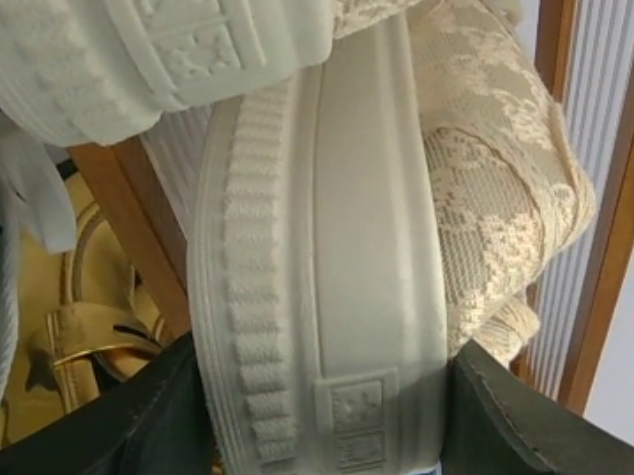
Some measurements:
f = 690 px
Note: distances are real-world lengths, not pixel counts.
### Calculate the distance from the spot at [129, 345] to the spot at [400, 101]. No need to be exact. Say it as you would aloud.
Twenty-two centimetres.

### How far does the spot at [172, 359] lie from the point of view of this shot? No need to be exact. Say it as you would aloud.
Twelve centimetres.

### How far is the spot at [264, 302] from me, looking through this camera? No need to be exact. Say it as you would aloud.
Eleven centimetres.

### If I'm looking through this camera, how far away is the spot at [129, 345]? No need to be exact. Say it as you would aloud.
Thirty centimetres.

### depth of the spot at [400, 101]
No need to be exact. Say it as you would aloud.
Twelve centimetres.

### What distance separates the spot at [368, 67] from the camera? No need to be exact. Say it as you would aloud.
Twelve centimetres.

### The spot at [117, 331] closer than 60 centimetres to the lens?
Yes.

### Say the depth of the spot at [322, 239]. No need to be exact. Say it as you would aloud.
Eleven centimetres.

